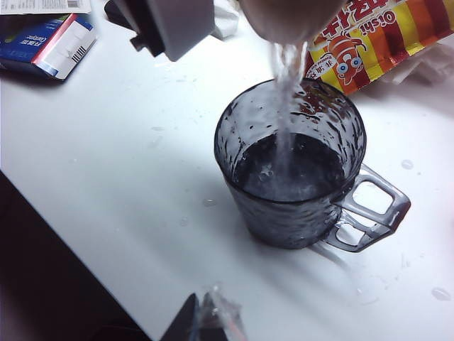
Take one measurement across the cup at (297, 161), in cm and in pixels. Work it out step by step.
Actual span ≈ 12.5 cm
Edges: (254, 86), (350, 251)
Span in the image = √((350 - 254)² + (251 - 86)²) = 191 px
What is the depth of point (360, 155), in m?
0.160
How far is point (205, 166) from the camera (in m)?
0.278
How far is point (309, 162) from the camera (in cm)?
23.1
